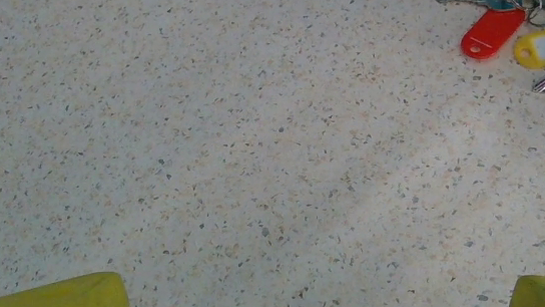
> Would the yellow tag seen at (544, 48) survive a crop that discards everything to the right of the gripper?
No.
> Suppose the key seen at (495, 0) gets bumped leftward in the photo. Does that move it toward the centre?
Yes.
